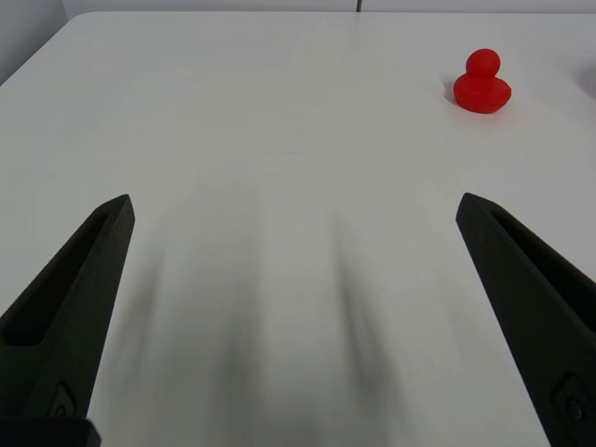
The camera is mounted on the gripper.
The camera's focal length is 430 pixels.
The picture puts the spot at pixel x=471, y=17 at a depth of 57.6 cm.
The estimated distance from the spot at pixel x=128, y=213 to the duck at x=481, y=85 is 34.1 cm.
The vector from the spot at pixel x=21, y=270 to the spot at pixel x=67, y=273 has a length of 17.5 cm.
Along the camera's viewing axis, the duck at x=481, y=85 is 37.0 cm out.
